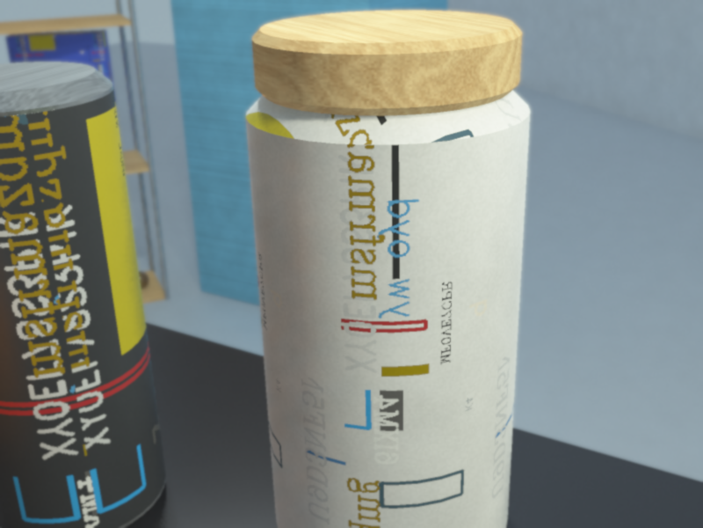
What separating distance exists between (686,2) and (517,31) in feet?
10.808

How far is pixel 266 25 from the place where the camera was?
20.2cm

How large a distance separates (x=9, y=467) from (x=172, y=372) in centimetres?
11.1

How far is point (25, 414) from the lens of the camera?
226mm

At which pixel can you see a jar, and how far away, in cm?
(389,263), 18.5 cm

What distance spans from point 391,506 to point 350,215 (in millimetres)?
77

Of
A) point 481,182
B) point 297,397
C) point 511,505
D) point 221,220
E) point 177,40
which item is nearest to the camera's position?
point 481,182

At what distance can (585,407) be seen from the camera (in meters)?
1.504

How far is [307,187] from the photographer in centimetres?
18.4

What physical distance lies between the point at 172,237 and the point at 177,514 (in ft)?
7.041

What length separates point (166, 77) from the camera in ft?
15.397

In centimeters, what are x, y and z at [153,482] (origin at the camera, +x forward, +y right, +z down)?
(25.8, -6.1, 6.7)

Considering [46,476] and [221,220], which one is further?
[221,220]

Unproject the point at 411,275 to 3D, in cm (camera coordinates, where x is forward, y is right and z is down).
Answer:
(18.6, 1.3, 0.3)

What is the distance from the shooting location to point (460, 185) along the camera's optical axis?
18.1 cm

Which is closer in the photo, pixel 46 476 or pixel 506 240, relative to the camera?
pixel 506 240

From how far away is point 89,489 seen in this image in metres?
0.239

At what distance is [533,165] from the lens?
9.557 feet
